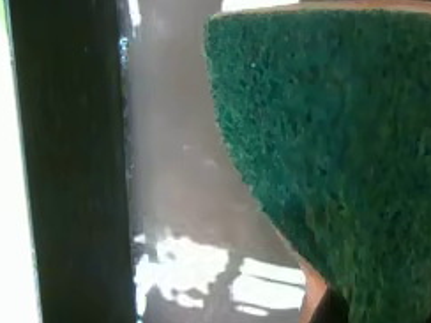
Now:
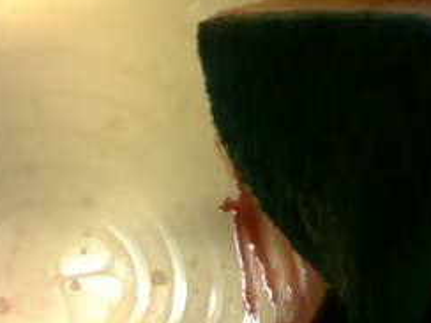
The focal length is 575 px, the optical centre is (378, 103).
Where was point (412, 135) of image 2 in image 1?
moved
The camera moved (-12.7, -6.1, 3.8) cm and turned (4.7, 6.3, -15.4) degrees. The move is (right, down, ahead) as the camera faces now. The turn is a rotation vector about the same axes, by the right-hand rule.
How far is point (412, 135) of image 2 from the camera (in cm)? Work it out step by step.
In image 1: it moved, so can't triangulate
Estimated depth ≈ 7.2 cm
